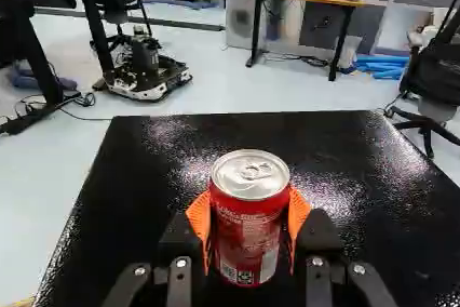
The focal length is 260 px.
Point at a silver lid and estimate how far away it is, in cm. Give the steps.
Pixel: (244, 173)
Endpoints: (211, 175), (288, 175)
Span in the image = 288 - 211 = 77 px
Real span ≈ 5.4 cm
Depth = focal length * real span / span in the image = 260 * 5.4 / 77 = 18.2 cm
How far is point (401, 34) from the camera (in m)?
2.78
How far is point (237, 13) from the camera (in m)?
3.00
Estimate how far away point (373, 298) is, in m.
0.11
